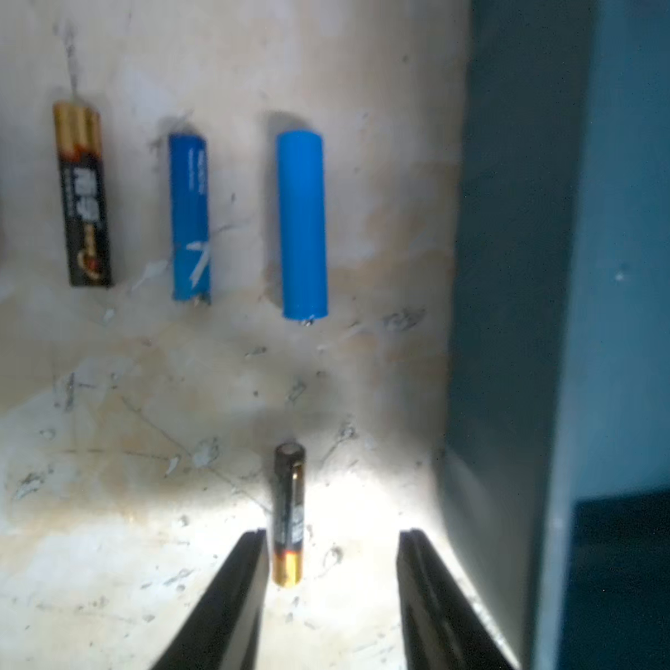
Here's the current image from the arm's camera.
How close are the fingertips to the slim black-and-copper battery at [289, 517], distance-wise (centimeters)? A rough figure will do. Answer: 3
